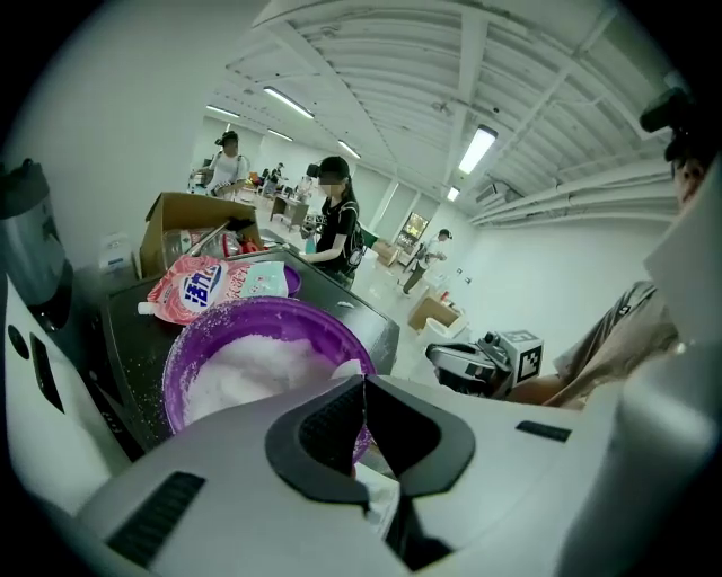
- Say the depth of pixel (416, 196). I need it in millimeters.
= 4945
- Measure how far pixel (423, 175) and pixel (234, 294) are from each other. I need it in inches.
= 201.6
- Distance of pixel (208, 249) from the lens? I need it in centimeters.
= 55.2
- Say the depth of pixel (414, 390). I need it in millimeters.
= 82
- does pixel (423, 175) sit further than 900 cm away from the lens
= no
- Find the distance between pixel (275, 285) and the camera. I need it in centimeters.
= 31.7
